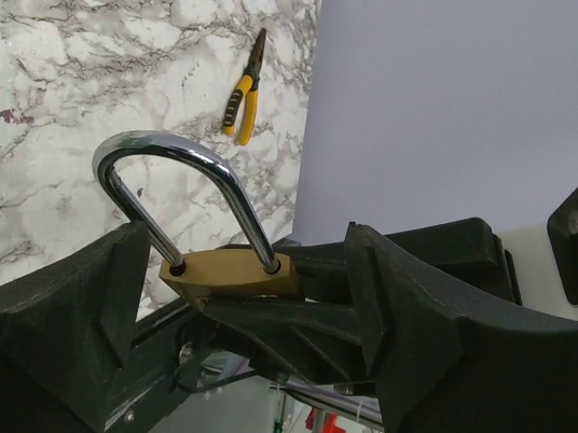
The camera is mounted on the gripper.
Suppose the picture is shown in a mirror. Does the chrome shackle near 177,148 then appear on the left? no
Which vertical line of a 3x3 composition grid lies farther from the chrome shackle near 177,148: right or left? right
Would you need to subtract from the padlock near 198,276's x-coordinate to reach the centre's x? no
